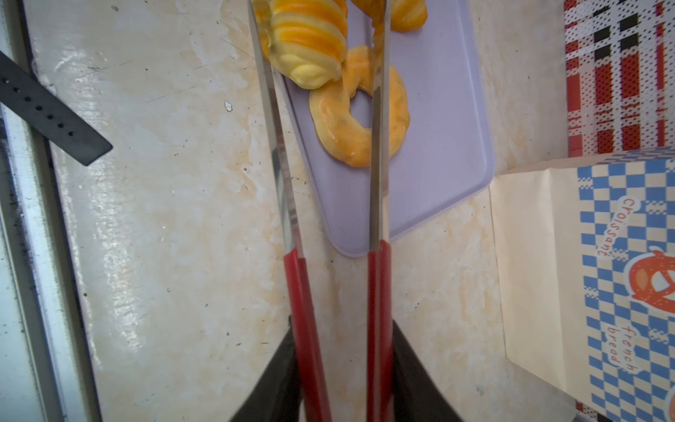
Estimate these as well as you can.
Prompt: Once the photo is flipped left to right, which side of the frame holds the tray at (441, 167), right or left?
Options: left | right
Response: left

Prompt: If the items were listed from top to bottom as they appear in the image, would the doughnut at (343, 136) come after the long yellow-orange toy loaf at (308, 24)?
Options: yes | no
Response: yes

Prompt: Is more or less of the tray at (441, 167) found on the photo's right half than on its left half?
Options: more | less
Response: more

